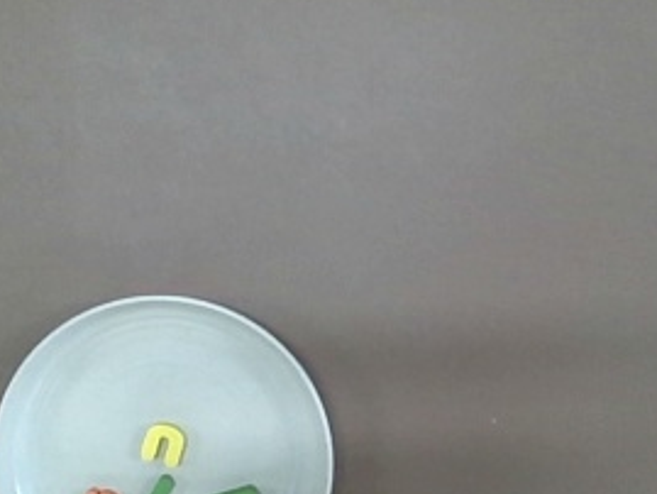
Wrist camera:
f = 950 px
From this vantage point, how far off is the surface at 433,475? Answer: 57 cm
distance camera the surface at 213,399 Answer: 56 cm
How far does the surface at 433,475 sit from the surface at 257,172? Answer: 21 cm
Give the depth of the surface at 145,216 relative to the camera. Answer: 56 cm
